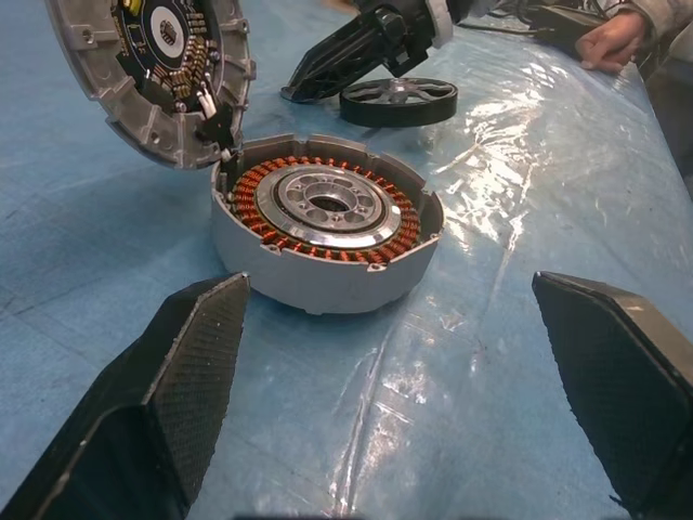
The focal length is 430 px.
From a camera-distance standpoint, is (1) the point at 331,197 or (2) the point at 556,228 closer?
(1) the point at 331,197

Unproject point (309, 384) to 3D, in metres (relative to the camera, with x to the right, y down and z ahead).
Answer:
(-0.013, 0.041, 0.144)

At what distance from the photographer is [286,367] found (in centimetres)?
14.6

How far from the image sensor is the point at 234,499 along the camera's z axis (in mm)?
114

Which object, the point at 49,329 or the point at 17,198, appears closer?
the point at 49,329

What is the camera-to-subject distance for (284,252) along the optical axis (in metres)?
0.14

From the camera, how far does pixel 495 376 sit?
16.6cm

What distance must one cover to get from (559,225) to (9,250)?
0.916ft

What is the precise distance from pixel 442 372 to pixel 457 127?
0.25m

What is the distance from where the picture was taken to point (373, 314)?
0.569 feet

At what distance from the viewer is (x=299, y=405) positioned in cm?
13.7

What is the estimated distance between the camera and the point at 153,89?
0.460ft

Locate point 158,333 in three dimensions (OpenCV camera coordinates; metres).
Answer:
(-0.031, 0.012, 0.070)

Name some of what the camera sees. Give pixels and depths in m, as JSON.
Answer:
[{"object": "motor housing", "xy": [325, 234], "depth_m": 0.155}, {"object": "lid", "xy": [152, 69], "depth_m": 0.141}]

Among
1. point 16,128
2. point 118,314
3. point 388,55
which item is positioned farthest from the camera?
point 388,55

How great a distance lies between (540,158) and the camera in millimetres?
338

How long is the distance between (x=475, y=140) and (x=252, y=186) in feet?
0.74

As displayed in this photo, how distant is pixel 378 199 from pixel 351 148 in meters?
0.04
